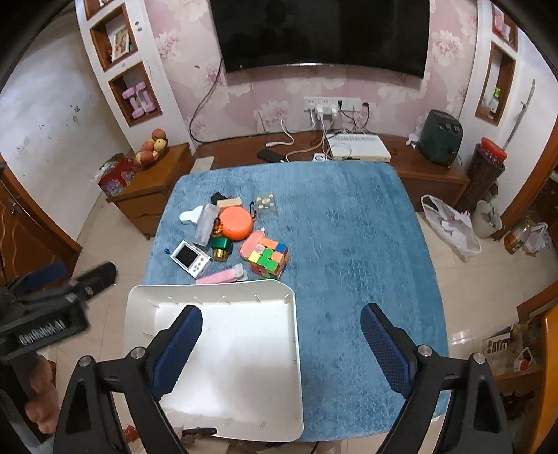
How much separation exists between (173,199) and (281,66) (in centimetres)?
91.0

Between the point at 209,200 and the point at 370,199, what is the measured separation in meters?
0.412

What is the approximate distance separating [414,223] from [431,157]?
92.8 centimetres

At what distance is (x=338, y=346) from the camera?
33.5 centimetres

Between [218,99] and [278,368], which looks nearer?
[278,368]

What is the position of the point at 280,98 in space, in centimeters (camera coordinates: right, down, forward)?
(-1.2, -84.1, 101.6)

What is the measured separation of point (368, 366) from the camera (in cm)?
30.8

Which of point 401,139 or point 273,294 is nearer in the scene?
point 273,294

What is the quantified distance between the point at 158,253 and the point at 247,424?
42.9cm

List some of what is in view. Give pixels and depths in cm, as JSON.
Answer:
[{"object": "white bag", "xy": [450, 227], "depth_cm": 109.8}, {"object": "cube", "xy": [270, 258], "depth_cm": 38.0}]

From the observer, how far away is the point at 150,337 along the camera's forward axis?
0.356 metres

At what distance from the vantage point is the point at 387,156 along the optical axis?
0.960 m

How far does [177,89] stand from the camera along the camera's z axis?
90.3 centimetres

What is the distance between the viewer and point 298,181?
540 millimetres

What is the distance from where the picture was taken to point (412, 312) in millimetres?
343

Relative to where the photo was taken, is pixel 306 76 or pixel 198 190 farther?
pixel 306 76

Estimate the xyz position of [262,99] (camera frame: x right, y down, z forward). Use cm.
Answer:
(-11.1, -83.9, 102.3)

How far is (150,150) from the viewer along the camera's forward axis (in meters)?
0.964
